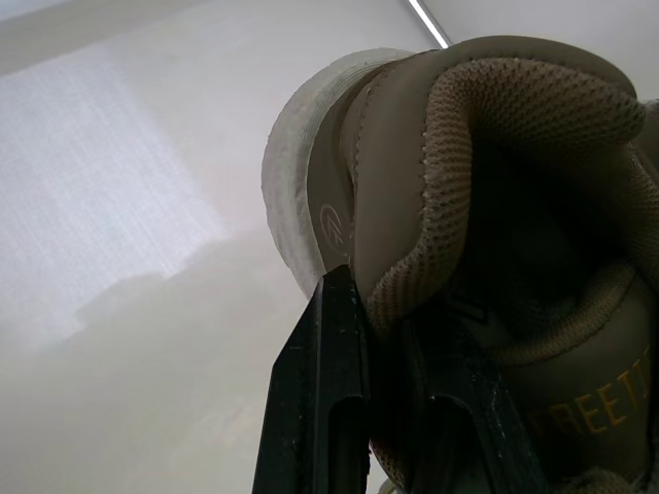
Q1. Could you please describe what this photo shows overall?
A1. A brownish shoe is seen close up, with the black jaws of a gripper at its padded opening. Behind it is a plain, pale surface with a brighter patch of light and soft shadows. A narrow bright strip is visible near the top.

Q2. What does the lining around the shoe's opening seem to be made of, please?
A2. Padded mesh fabric

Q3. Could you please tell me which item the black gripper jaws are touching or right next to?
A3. The shoe

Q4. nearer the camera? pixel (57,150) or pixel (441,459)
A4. pixel (441,459)

